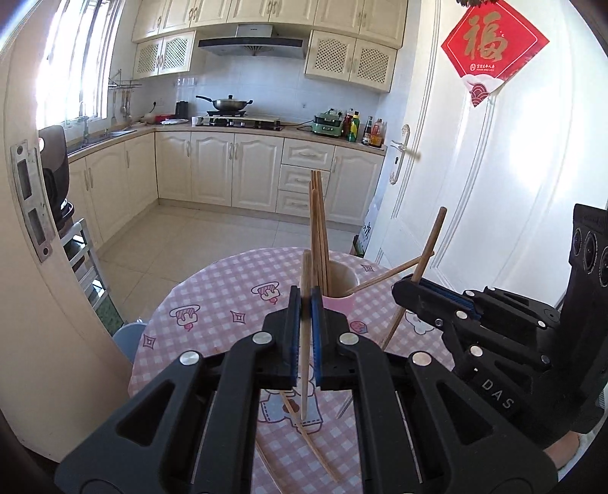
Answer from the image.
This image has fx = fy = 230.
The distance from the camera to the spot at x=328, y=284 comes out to 0.325 m.
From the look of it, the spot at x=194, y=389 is 0.052 m from the camera.
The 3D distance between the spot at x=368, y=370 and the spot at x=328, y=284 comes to 0.266 m.
